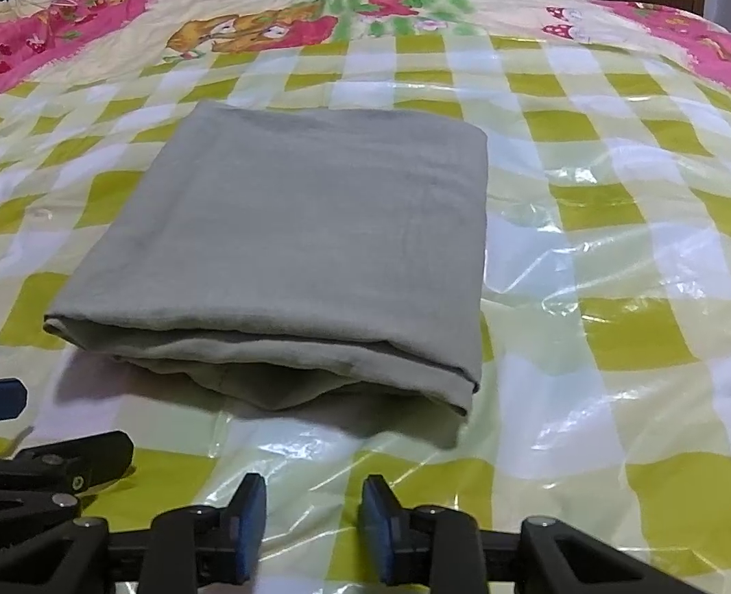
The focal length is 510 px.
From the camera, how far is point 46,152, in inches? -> 17 in.
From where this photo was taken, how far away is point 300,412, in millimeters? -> 198 mm.
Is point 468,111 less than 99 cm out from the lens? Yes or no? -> Yes.
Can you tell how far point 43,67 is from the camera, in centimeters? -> 71 cm.
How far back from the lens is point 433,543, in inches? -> 3 in.
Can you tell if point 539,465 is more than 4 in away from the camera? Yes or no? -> Yes.
